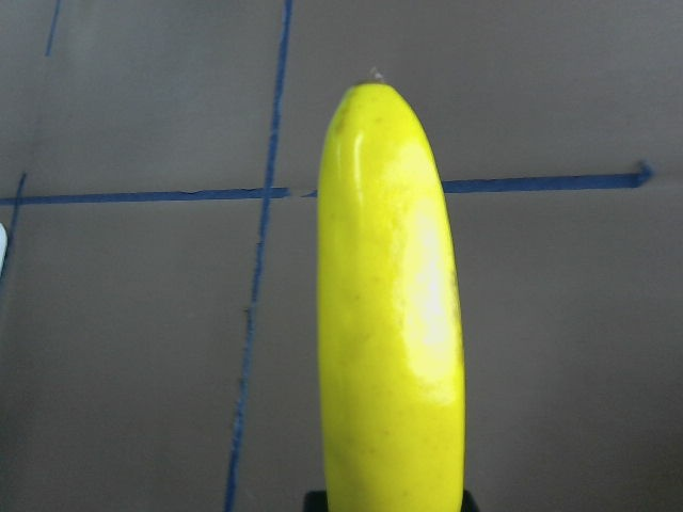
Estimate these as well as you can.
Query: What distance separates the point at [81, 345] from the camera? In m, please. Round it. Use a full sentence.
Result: The camera sees the point at [81, 345] at a depth of 0.55 m.
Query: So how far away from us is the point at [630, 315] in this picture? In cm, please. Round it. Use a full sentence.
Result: The estimated depth of the point at [630, 315] from the camera is 32 cm.
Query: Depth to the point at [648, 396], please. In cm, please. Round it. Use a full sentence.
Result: The point at [648, 396] has a depth from the camera of 31 cm.
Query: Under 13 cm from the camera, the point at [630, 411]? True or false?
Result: false
